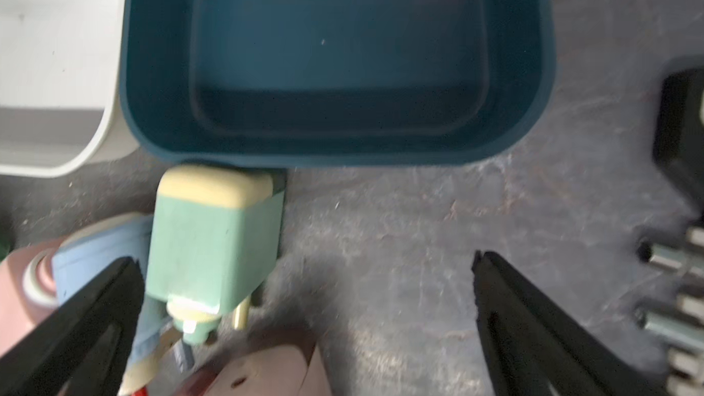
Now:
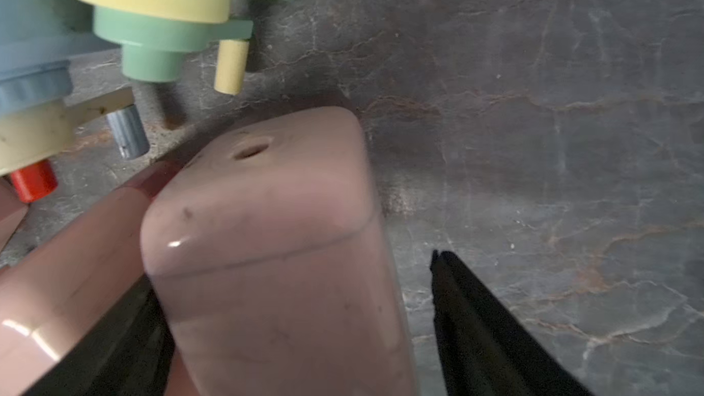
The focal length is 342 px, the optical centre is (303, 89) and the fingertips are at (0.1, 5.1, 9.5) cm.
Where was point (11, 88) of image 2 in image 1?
[137, 350]
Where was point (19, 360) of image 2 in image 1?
out of view
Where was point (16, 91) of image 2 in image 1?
[139, 351]
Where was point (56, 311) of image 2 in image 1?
out of view
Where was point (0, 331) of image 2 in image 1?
out of view
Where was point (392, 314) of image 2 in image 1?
out of view
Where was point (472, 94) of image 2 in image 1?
[385, 324]
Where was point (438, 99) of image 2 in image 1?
[366, 327]
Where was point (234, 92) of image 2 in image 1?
[242, 328]
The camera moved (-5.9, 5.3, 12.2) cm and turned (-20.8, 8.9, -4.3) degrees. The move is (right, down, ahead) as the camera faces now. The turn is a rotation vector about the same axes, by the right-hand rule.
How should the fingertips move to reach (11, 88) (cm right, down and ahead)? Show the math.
In image 1: (137, 350)
Lens distortion: small, but non-square pixels can throw off triangulation
Depth by eye: about 8.1 cm
Right of the camera = (x - centre x) * depth / focal length = (11 - 303) * 8.1 / 342 = -6.9 cm
Down from the camera = (y - centre y) * depth / focal length = (88 - 89) * 8.1 / 342 = 0.0 cm
Offset = (right, down, depth) - fingertips = (-6.9, 0.0, 8.1) - (0.1, 5.1, 9.5) = (-7.0, -5.1, -1.4) cm
Would the fingertips close on that exact spot? no
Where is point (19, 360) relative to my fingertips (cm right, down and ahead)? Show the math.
In image 1: out of view, so can't triangulate
Depth by eye: about 8.2 cm
Right of the camera: about -6.8 cm
Down from the camera: about 6.1 cm
Offset = (right, down, depth) - fingertips = (-6.8, 6.1, 8.2) - (0.1, 5.1, 9.5) = (-6.9, 1.0, -1.3) cm
Would the fingertips close on that exact spot? no
